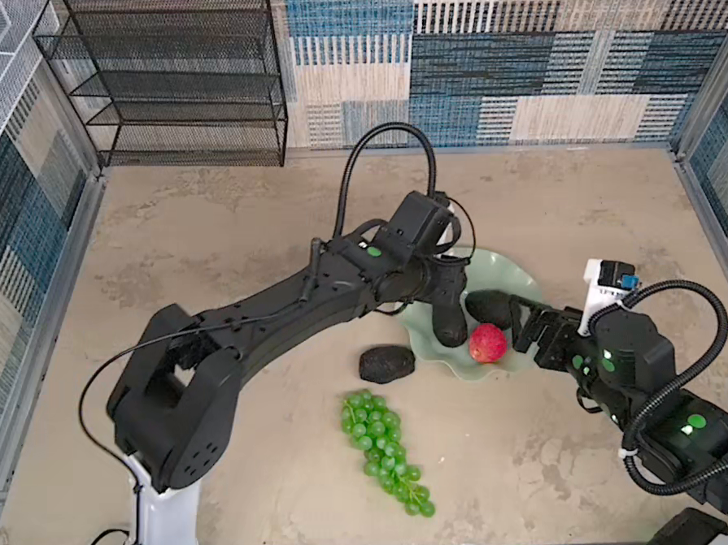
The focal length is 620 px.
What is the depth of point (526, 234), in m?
1.09
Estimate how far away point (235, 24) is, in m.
1.04
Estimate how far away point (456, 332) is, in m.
0.92
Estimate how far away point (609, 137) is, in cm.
126.3
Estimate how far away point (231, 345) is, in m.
0.50
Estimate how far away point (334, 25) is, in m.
1.06
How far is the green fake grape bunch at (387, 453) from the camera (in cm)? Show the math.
Actual size ≈ 18.1 cm
Endpoints: (353, 391), (421, 515)
Size in pixels = √((421 − 353)² + (515 − 391)²) = 141 px
Distance from the camera = focal length × actual size ÷ size in pixels = 620 × 18.1 ÷ 141 = 79.6 cm
